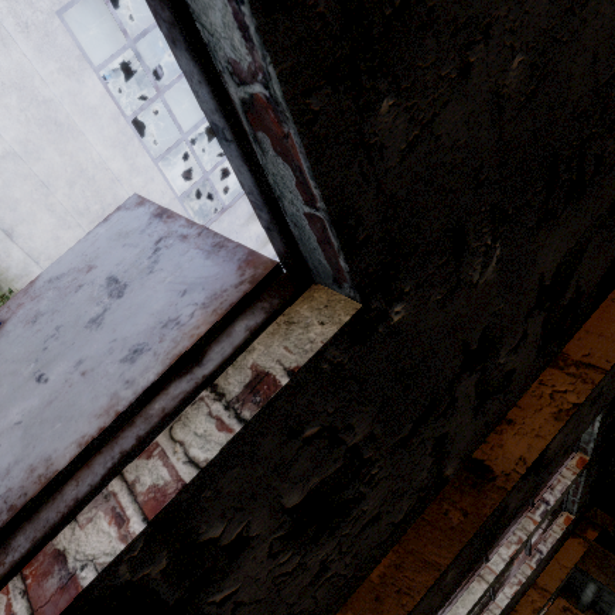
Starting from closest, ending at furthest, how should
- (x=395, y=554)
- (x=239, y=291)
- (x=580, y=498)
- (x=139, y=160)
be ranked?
(x=239, y=291) → (x=395, y=554) → (x=580, y=498) → (x=139, y=160)

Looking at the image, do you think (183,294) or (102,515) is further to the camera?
(183,294)

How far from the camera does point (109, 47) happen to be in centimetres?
1753

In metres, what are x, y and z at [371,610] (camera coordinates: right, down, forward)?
(0.30, 1.50, 2.18)

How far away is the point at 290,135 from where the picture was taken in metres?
0.98

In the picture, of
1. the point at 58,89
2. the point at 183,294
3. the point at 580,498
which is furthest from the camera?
the point at 58,89

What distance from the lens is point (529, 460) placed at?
2.44m

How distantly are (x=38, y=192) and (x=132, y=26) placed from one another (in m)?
8.69

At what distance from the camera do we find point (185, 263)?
1658mm

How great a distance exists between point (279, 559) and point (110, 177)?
1046 cm

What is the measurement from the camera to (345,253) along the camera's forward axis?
120 centimetres

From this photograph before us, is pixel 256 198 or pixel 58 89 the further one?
pixel 58 89

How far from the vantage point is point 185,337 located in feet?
4.56

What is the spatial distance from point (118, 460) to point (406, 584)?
1712 mm

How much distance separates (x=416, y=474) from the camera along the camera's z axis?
6.98 ft

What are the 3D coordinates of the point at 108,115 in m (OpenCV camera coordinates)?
(-4.39, -4.15, 9.73)

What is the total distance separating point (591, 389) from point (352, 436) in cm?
167

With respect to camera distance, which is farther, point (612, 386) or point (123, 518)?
point (612, 386)

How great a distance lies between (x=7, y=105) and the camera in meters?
8.41

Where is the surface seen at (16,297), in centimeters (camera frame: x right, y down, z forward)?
(-137, -5, 198)

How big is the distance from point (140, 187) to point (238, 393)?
10.7 m

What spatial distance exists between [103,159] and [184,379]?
10.3 m

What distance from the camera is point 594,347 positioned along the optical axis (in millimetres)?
2751
